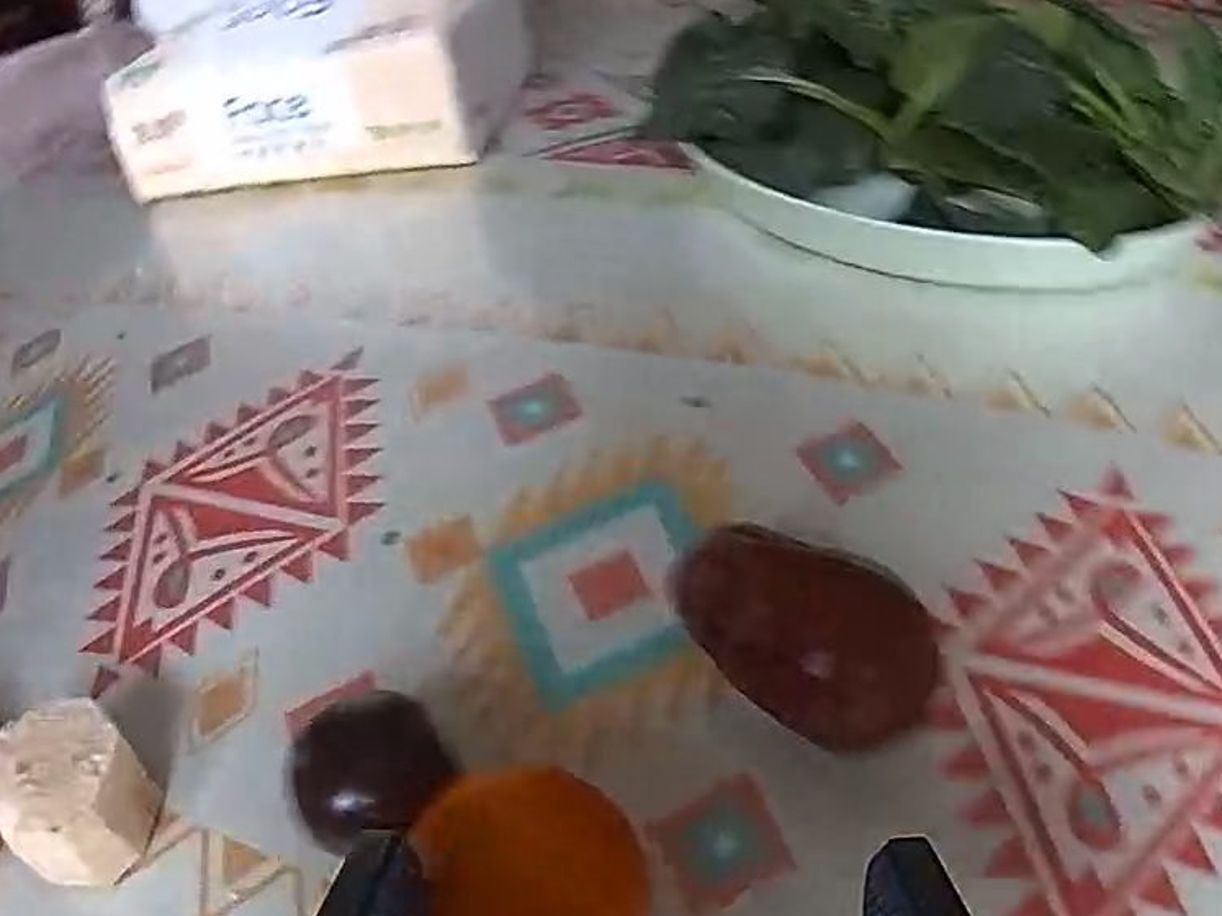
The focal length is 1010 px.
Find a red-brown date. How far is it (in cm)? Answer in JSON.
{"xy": [807, 632], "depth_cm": 14.5}
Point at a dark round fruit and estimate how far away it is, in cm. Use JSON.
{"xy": [373, 766], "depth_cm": 14.2}
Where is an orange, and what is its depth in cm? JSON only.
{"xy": [530, 887], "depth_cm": 12.0}
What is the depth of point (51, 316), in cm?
29.4
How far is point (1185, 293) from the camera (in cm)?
23.4
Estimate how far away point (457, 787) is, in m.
0.133
